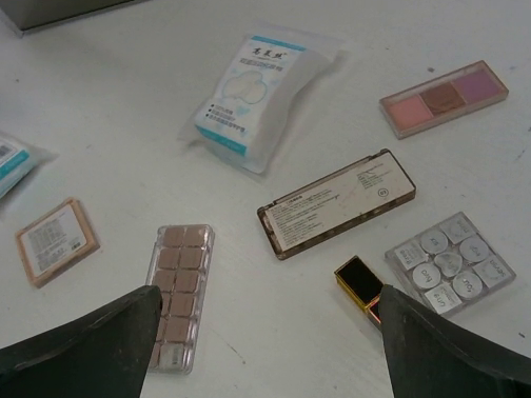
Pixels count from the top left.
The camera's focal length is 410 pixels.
How far away along the pointing direction is the makeup at x=463, y=92 from the gripper fingertips?
a) 11 inches
b) 6 inches
c) 4 inches
Answer: a)
Which direction and how far sideways to align the fingertips with the makeup at x=463, y=92?
a) 7 inches to the right
b) 7 inches to the left
Answer: a)
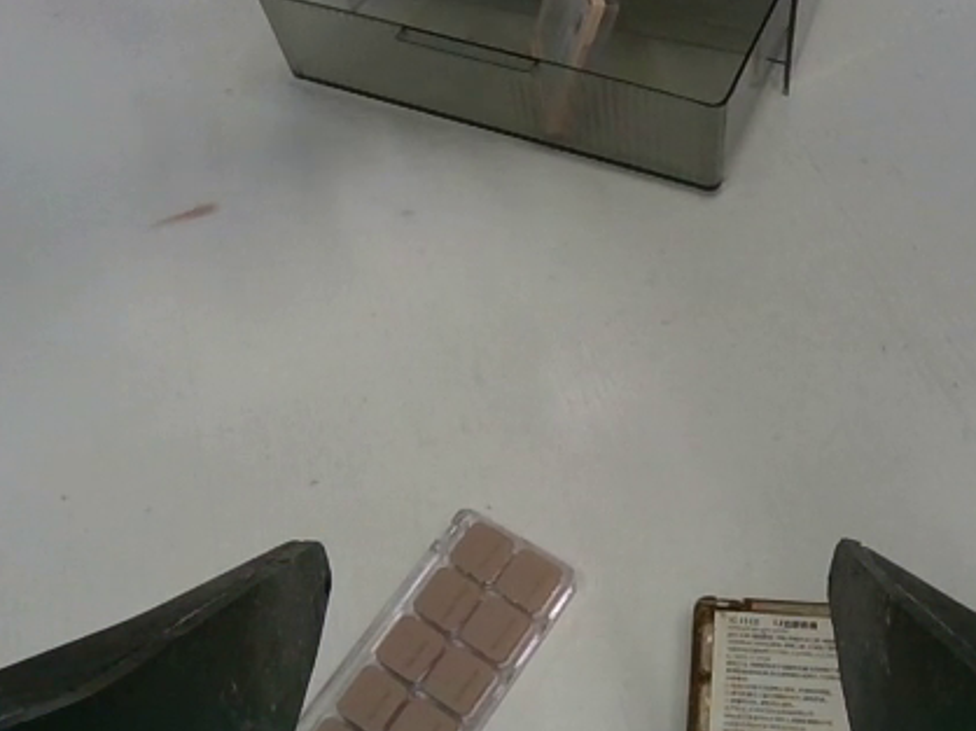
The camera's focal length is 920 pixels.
How far away along the pointing direction is the palette at x=414, y=692 from the gripper fingertips? Round it.
Answer: 2 inches
